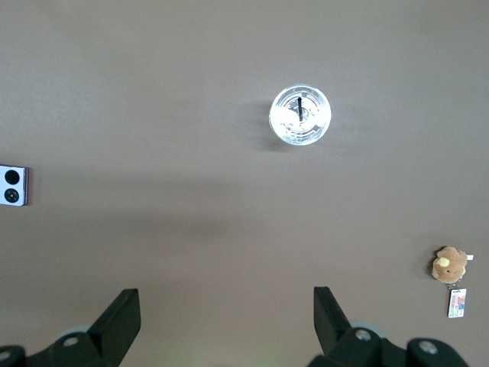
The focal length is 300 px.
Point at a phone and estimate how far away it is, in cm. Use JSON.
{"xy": [14, 186], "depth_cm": 62.9}
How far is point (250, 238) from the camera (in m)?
0.655
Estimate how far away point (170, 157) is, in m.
0.632
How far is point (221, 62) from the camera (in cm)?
60.2
